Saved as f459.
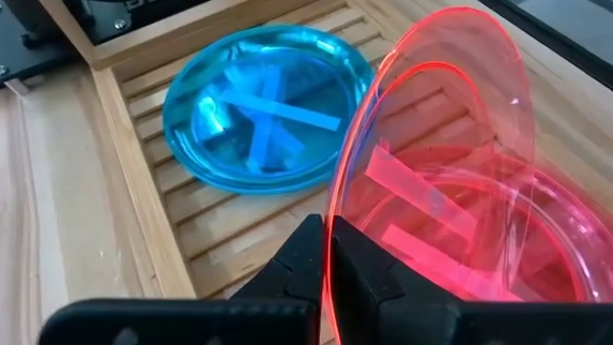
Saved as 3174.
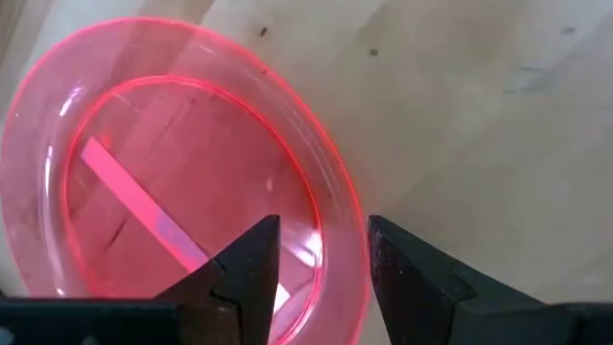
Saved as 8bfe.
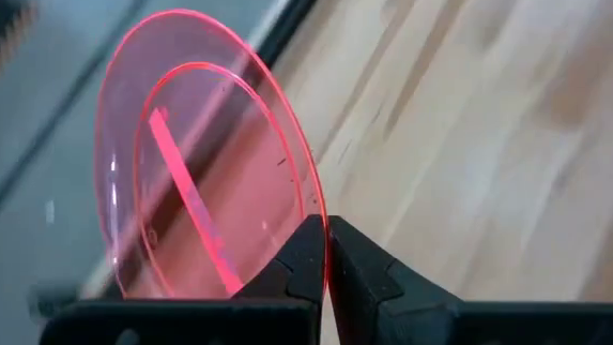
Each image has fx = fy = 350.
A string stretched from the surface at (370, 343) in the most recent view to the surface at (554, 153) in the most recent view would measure 292mm.
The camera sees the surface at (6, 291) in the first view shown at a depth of 214mm.
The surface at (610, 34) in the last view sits 296mm from the camera.
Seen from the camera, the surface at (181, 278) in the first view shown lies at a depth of 198mm.
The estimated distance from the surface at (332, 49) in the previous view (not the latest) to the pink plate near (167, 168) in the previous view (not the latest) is 76mm.
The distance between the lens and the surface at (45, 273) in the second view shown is 168mm.
